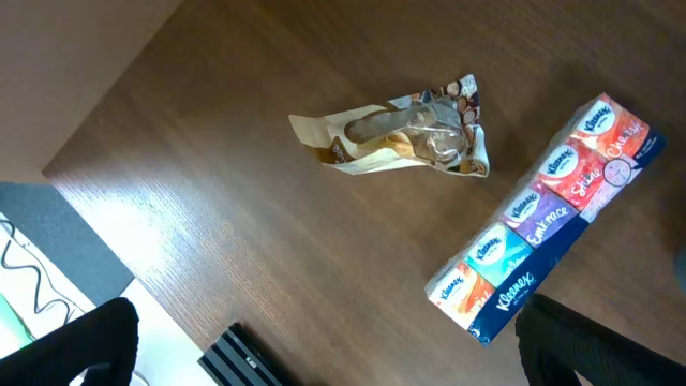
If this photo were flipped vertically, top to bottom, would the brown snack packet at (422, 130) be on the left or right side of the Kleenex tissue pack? Left
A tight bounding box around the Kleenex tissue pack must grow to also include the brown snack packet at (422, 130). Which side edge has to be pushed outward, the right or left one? Left
